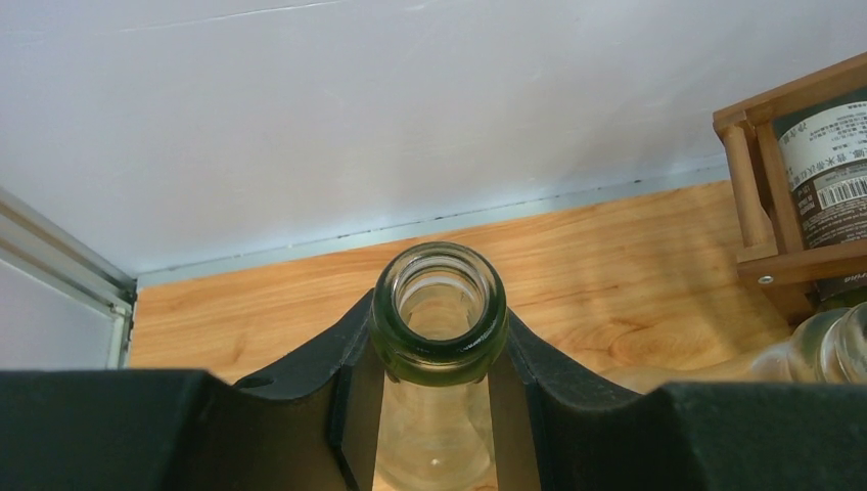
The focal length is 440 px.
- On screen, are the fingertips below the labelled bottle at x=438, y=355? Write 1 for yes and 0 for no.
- 0
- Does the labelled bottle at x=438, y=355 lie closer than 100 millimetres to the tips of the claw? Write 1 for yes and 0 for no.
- 1
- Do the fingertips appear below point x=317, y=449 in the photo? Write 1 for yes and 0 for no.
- 0
